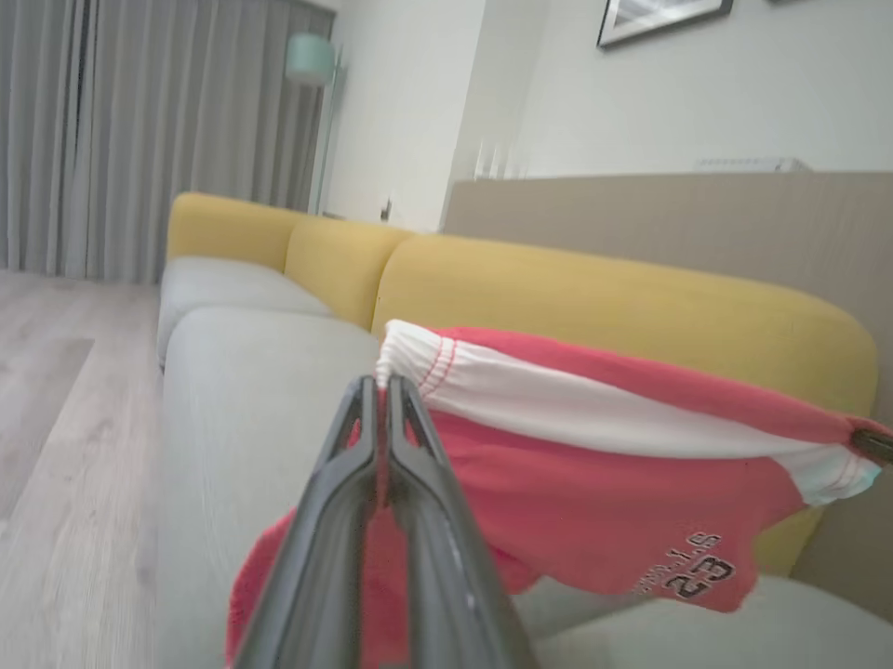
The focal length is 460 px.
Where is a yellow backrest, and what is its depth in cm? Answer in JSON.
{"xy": [736, 328], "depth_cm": 57.8}
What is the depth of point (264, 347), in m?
0.935
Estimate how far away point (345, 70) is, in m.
2.836
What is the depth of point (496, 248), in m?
1.086
